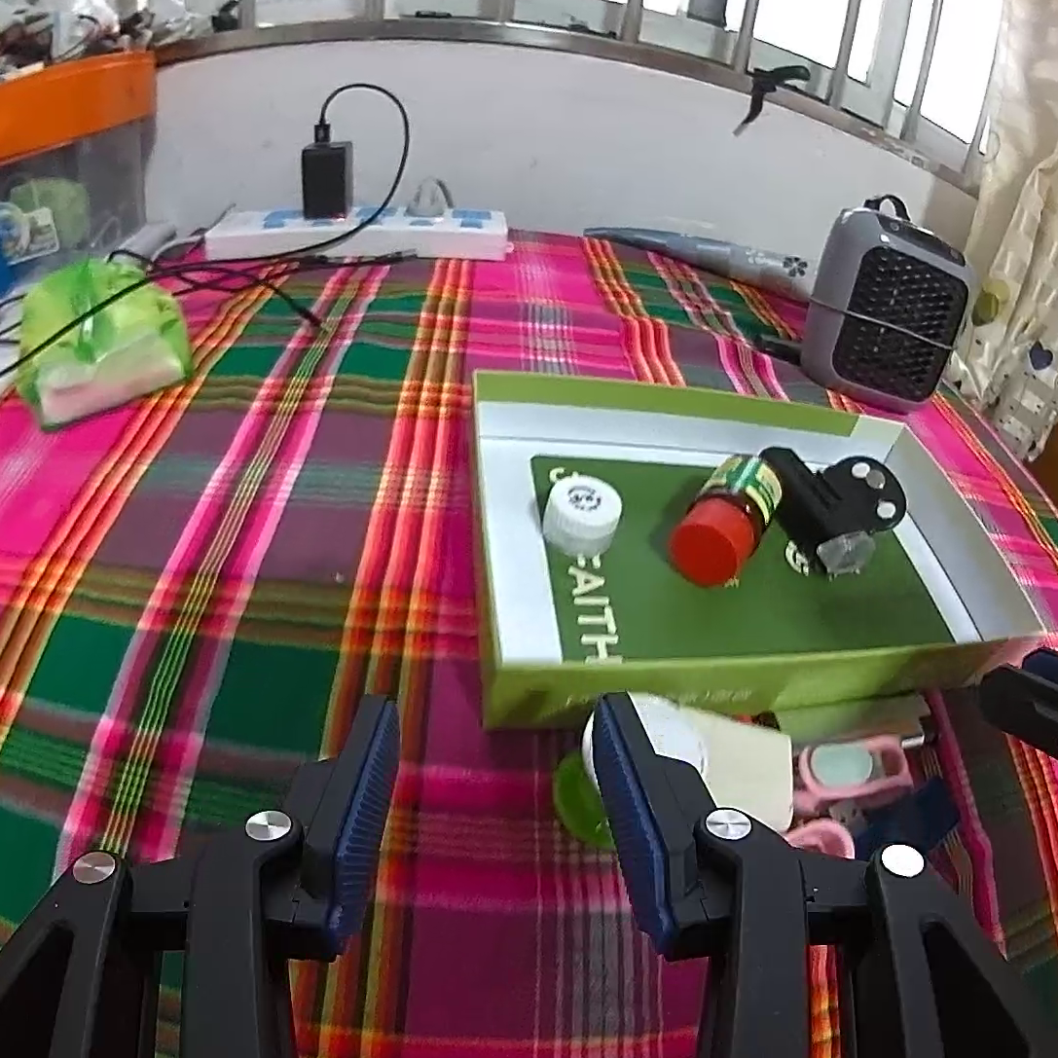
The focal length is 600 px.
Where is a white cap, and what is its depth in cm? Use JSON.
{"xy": [581, 518], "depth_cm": 21.0}
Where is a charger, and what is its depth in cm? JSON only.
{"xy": [327, 180], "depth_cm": 40.7}
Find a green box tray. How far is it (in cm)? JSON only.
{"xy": [513, 576], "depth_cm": 21.3}
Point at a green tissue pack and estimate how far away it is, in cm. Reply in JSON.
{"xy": [104, 343], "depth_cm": 24.4}
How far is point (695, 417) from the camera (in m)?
0.27
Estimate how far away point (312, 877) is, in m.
0.07
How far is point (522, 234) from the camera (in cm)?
51.1
